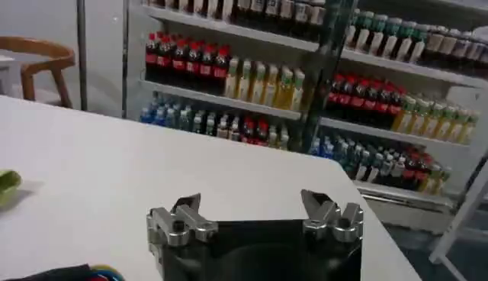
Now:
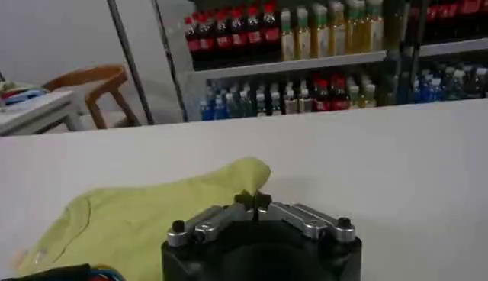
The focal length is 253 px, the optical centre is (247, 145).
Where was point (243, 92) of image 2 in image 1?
[184, 112]
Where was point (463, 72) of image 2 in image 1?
[348, 145]
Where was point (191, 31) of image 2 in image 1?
[152, 46]
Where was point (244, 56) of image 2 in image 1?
[192, 82]
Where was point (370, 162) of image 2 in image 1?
[240, 173]
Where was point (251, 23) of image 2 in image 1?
[204, 58]
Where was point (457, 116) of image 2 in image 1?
[304, 163]
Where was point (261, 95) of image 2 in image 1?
[199, 119]
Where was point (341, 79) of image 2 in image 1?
[265, 124]
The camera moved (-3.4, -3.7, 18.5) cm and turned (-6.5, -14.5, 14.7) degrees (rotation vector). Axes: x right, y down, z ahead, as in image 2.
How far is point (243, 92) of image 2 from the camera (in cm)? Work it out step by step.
In image 1: (184, 112)
Lens distortion: small
With the camera's turn undone = (184, 112) rotated by (6.5, 14.5, -14.7) degrees = (238, 93)
Shift in x = 238 - 243 = -5 px, too small to triangulate
Estimated depth ~ 126.7 cm
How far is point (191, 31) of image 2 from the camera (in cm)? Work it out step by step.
In image 1: (152, 46)
Lens distortion: small
With the camera's turn undone = (152, 46) rotated by (6.5, 14.5, -14.7) degrees = (192, 39)
Shift in y = 39 - 31 = 8 px, too small to triangulate
Estimated depth ~ 115.2 cm
